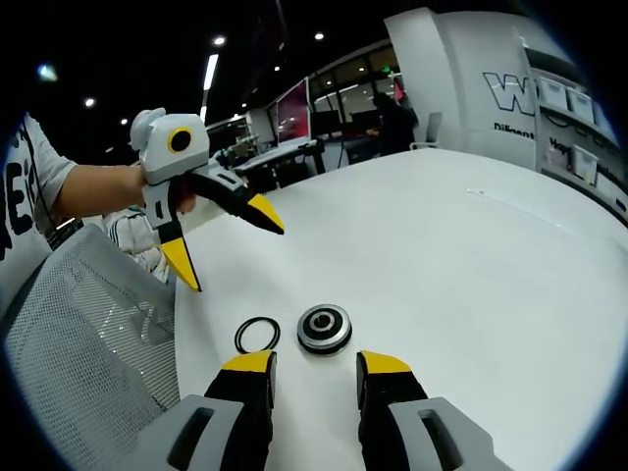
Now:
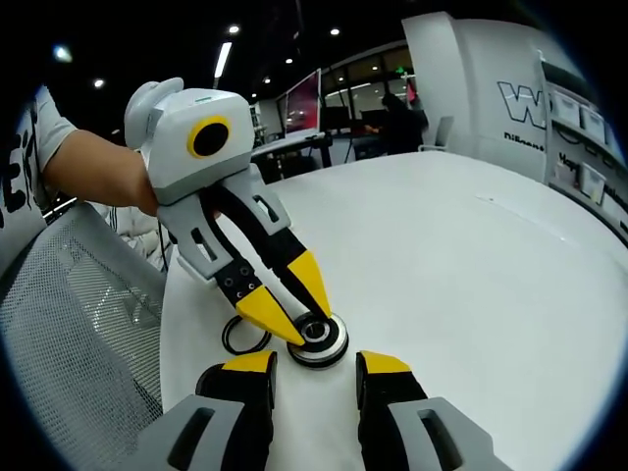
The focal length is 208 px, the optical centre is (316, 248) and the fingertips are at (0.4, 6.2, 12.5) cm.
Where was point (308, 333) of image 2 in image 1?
[315, 323]
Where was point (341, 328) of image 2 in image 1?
[345, 318]
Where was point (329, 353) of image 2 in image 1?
[335, 340]
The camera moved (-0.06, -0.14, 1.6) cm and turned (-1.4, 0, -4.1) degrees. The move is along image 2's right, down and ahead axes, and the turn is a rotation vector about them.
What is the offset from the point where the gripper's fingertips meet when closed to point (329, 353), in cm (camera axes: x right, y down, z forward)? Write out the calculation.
Match in image 1: (335, 340)
Lens distortion: too large to triangulate
Depth ≈ 12.1 cm
Right of the camera ≈ 0.9 cm
Down from the camera ≈ 6.7 cm
Offset = (right, down, depth) − fingertips = (0.9, 6.7, 12.1) − (0.4, 6.2, 12.5) = (0.5, 0.5, -0.4) cm
Between the fingers? yes
